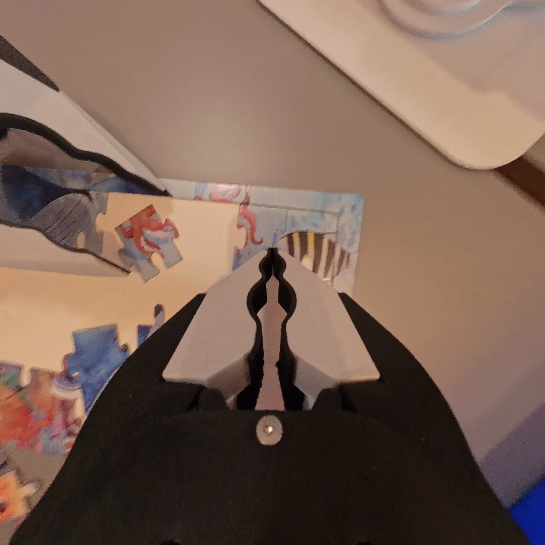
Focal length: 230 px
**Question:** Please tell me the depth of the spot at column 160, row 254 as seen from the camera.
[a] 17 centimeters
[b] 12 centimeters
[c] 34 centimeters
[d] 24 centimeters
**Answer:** [a]

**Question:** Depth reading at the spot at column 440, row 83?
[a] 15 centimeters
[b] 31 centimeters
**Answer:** [a]

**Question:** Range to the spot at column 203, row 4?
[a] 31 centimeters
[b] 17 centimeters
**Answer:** [b]

